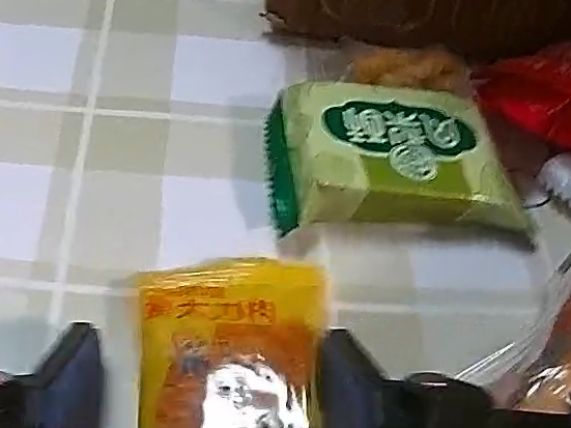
Would a hand coming straight in from the right edge of the frame pass the small yellow sachet at pixel (233, 395)'s horizontal position before reaching the green packet at pixel (389, 167)'s? no
If the image is rotated 180 degrees, which side of the green packet at pixel (389, 167) does the small yellow sachet at pixel (233, 395) end up on: right or left? right
